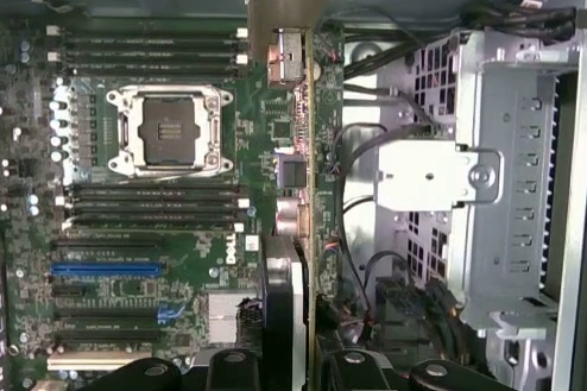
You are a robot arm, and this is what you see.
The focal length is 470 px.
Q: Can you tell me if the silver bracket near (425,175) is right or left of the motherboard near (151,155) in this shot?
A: right
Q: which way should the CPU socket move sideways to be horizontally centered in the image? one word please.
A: right
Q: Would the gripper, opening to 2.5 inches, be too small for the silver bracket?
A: no
